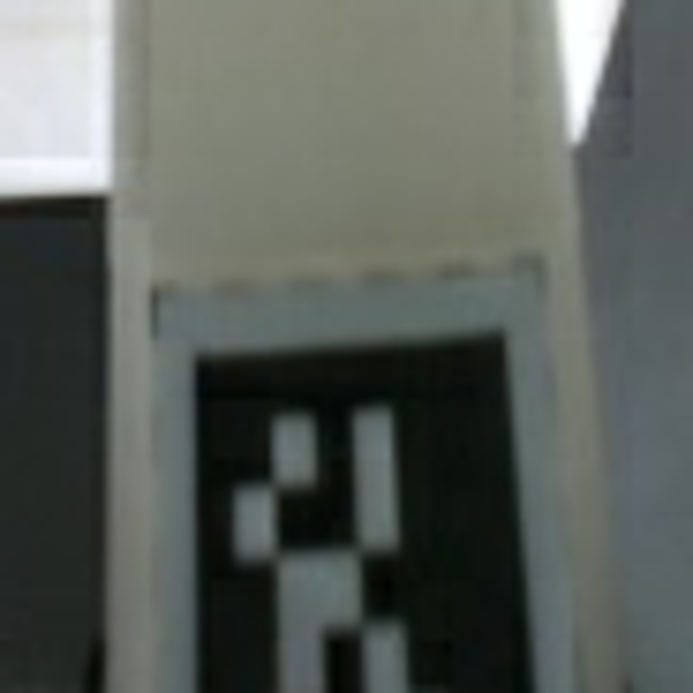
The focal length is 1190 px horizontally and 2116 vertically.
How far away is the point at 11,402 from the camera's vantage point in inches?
9.55

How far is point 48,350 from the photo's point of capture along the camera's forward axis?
0.768ft

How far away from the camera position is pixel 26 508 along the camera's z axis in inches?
10.55

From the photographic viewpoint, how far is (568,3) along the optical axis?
0.470ft

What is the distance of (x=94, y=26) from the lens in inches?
5.52

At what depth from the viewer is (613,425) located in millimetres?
267

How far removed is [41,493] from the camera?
265mm

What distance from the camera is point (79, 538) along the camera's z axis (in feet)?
0.910

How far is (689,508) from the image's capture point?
0.963 feet
